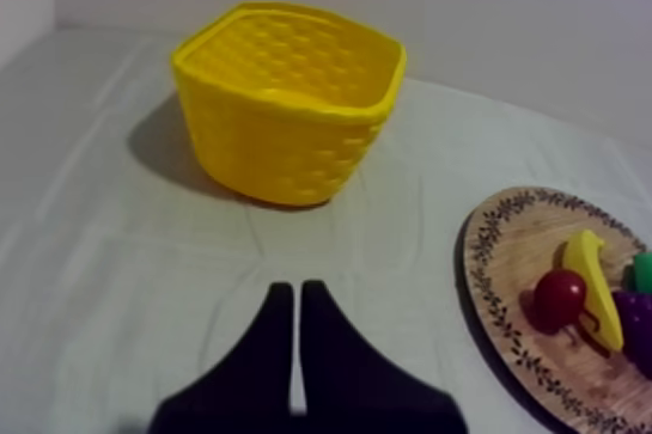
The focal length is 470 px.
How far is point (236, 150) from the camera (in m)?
0.379
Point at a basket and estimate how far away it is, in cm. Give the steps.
Pixel: (284, 146)
Edge pixels: (172, 65), (378, 134)
Apparent size = sqrt((378 - 172)^2 + (134 - 65)^2) = 217 px
Actual size ≈ 17.9 cm
Distance = focal length * actual size / apparent size = 470 * 17.9 / 217 = 38.8 cm
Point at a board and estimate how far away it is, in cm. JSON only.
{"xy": [474, 283], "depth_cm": 37.3}
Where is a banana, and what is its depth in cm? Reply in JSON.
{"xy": [595, 303], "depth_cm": 34.8}
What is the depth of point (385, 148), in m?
0.531
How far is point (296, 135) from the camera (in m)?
0.354
